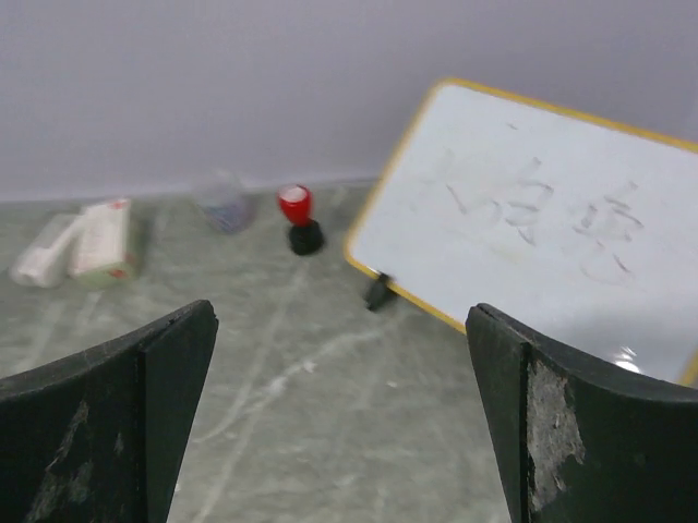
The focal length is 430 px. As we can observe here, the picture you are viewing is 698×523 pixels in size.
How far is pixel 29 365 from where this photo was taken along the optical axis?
1.402 feet

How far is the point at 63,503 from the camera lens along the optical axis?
74 millimetres

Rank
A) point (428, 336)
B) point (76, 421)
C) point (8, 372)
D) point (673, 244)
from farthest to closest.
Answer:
1. point (8, 372)
2. point (428, 336)
3. point (673, 244)
4. point (76, 421)

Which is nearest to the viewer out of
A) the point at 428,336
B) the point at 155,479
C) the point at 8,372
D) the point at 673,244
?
the point at 155,479

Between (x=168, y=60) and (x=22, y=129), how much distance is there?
24.1cm

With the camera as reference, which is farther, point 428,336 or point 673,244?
point 428,336

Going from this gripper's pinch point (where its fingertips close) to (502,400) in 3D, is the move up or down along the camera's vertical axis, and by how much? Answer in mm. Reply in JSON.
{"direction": "down", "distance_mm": 21}

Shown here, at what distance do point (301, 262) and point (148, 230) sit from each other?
0.218 metres

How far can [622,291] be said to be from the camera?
0.321m

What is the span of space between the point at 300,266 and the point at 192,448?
0.676 feet

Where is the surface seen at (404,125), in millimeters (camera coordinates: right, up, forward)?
(57, 161, 519)

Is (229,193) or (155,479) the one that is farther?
(229,193)

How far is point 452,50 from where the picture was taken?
17.47 inches

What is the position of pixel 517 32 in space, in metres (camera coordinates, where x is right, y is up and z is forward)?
(0.160, 0.227, 0.425)

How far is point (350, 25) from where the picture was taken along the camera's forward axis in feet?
1.414

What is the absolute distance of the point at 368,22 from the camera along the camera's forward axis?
427 mm

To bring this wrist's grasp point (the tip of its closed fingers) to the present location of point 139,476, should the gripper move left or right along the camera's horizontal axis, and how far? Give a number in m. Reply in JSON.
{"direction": "left", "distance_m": 0.047}

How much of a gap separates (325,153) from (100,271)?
299 millimetres

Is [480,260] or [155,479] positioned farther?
[480,260]

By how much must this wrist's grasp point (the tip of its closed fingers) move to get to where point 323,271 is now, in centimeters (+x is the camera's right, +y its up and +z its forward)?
(-3.4, 0.2, 31.7)

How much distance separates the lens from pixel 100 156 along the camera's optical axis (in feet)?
1.882

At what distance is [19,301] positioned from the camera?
1.604 feet

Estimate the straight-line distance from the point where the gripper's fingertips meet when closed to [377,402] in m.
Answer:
0.238

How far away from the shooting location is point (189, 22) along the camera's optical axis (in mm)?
434

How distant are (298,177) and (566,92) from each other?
34.0 centimetres

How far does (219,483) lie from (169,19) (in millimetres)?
441

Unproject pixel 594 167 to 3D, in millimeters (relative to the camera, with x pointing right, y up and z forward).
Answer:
(194, 75, 348)
